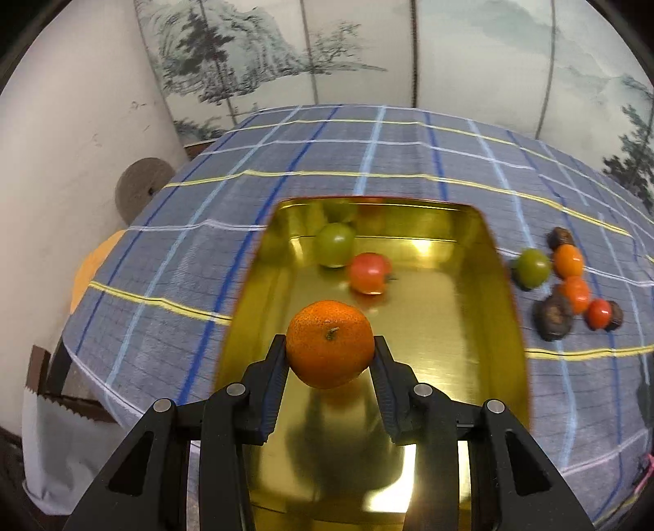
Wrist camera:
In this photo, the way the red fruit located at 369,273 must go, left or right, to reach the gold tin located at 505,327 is right.
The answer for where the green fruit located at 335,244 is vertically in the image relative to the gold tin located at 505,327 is up.
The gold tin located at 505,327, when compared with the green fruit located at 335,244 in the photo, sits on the right.
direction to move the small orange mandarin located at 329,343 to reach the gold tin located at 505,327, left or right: right
